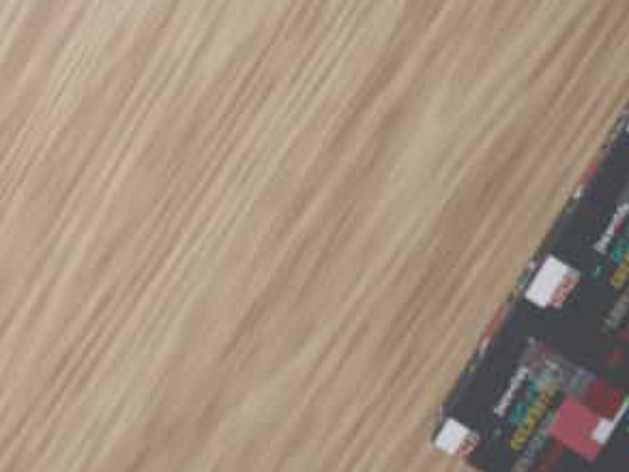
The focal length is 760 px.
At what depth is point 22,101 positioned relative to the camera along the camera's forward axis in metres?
0.284

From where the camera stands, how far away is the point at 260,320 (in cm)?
26.8

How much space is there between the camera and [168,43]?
0.272 meters

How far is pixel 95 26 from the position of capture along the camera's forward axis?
0.911 ft

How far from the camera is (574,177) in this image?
9.56 inches

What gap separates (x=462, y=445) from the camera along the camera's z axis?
220mm

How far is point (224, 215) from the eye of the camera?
27.0 cm

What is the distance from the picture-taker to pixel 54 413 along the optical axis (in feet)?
0.938

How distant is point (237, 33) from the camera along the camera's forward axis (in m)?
0.267
